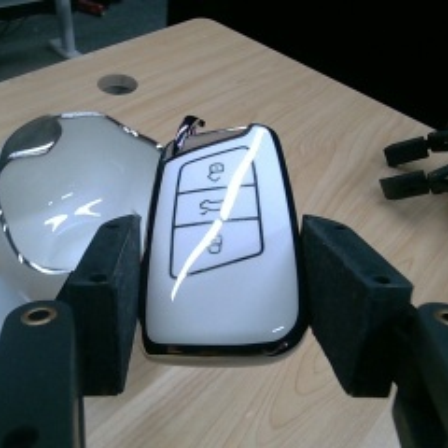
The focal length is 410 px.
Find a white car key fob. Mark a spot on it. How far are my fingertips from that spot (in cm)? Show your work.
Where the fingertips would meet: at (215, 251), depth ≈ 11.4 cm
White car key fob: at (223, 314), depth ≈ 9.4 cm
Ahead = object depth − fingertip depth = 9.4 − 11.4 = -2.0 cm
Right of the fingertips ≈ 0.0 cm
Down from the fingertips ≈ 1.3 cm
Total distance = √(ahead² + right² + down²) = √((-2.0)² + 0.0² + 1.3²) = 2.4 cm
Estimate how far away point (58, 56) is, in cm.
183.8
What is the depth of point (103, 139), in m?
0.291
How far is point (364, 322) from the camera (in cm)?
7.1
